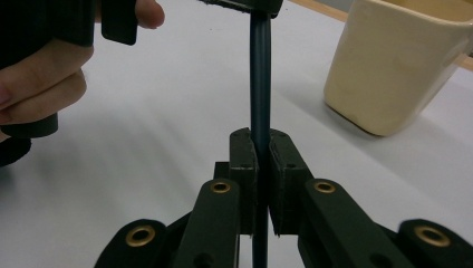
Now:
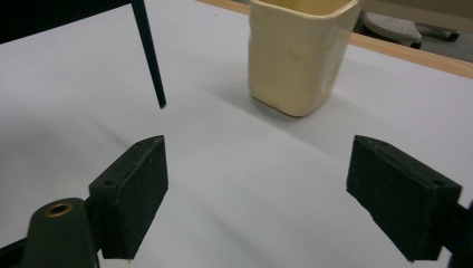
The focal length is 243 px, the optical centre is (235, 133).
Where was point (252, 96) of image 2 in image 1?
[326, 104]
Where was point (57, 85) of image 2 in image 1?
[126, 59]
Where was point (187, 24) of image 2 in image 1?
hidden
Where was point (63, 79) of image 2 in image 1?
[132, 55]
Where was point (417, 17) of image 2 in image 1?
out of view
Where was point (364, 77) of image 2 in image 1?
[460, 103]
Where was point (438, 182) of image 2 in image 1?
on the gripper
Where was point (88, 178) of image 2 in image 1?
[147, 159]
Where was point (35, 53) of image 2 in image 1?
hidden
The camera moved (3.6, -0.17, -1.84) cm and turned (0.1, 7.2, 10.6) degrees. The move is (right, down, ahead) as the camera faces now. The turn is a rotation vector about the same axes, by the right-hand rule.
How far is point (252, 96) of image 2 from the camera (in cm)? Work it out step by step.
Match in image 1: (326, 104)
Lens distortion: small
Corrected for the turn = (326, 104) rotated by (-0.1, -7.2, -10.6) degrees = (286, 93)
Shift in x = 286 - 252 = 34 px
Pixels from centre = 286 - 235 = 51 px
Depth = (focal length * move right - pixels from centre * move ahead) / shift = (243 * 3.6 - 51 * (-1.84)) / 34 = (874.8 - (-93.84)) / 34 = 968.64 / 34 = 28.5 cm
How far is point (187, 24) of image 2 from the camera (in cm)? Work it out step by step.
Match in image 1: hidden, so can't triangulate
Estimated depth ≈ 45.0 cm
